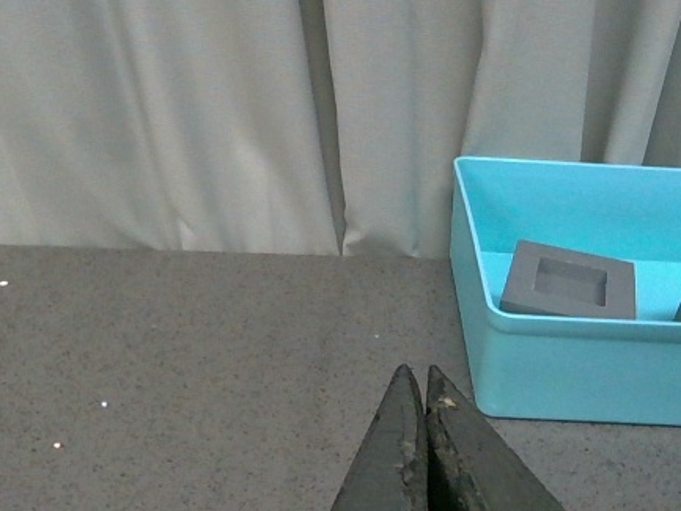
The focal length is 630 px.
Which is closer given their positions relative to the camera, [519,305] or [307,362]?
[519,305]

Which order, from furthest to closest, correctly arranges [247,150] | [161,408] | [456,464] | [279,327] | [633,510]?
[247,150], [279,327], [161,408], [633,510], [456,464]

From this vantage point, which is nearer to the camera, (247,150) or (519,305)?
(519,305)

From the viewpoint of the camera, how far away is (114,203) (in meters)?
0.60

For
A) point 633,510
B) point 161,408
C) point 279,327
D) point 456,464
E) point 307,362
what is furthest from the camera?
point 279,327

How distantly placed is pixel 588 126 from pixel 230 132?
0.33m

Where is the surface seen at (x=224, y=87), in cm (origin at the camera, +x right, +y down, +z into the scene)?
(-10.1, -14.6, 55.2)

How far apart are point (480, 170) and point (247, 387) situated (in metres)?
0.29

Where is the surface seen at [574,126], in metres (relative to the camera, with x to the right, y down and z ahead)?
(0.212, -0.117, 0.567)

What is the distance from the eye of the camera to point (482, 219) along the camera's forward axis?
617mm

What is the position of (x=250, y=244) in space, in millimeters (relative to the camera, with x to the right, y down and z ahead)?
(-90, -11, 633)

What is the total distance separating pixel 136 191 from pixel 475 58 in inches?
13.26

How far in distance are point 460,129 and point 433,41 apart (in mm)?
86

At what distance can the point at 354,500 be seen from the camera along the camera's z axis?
0.226 feet

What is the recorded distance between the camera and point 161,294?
1.873 ft

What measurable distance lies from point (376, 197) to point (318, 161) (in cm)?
6.3

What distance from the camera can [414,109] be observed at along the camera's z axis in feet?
1.82

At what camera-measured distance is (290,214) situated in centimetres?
61.2

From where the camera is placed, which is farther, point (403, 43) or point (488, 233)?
point (488, 233)

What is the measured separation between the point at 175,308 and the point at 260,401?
0.14 metres

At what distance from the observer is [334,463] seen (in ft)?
1.36

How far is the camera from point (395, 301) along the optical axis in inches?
22.52

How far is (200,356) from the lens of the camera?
50.2cm
